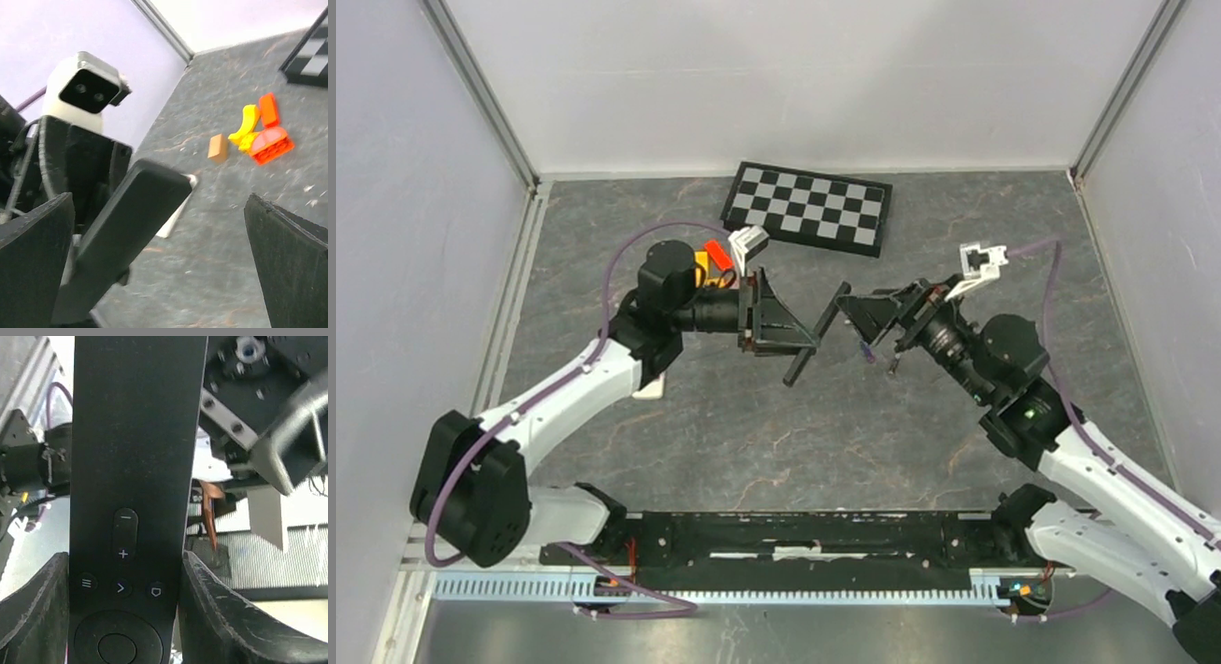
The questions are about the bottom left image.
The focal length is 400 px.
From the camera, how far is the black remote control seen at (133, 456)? 12.0 cm
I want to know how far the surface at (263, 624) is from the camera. 8.0 cm
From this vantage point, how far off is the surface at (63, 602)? 9.8 cm
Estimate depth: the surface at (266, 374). 21.9 cm
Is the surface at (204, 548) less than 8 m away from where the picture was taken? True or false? true
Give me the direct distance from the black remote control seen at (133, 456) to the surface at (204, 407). 11.2 cm
